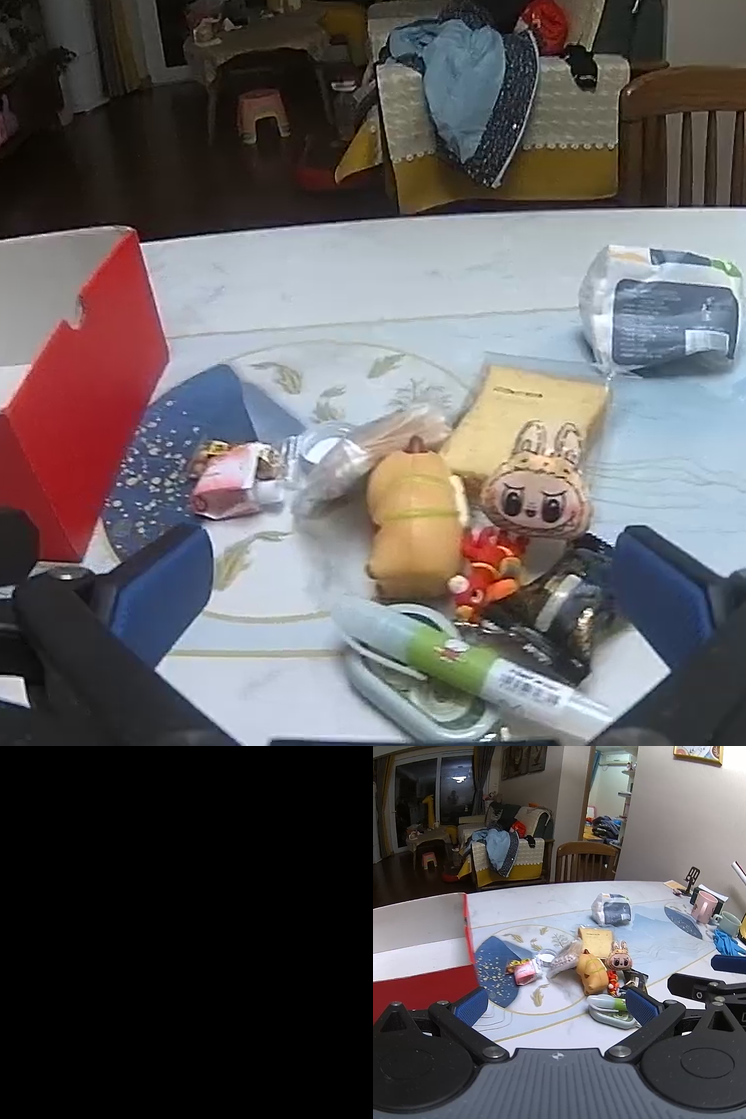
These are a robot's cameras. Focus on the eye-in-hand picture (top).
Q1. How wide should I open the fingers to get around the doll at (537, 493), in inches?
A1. 1.8 in

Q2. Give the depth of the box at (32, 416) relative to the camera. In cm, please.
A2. 34.5 cm

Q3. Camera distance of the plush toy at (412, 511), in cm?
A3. 34.2 cm

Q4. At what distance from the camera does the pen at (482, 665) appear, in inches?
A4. 11.2 in

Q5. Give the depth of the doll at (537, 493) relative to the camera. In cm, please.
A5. 34.2 cm

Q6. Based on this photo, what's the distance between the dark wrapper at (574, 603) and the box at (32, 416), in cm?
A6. 27.7 cm

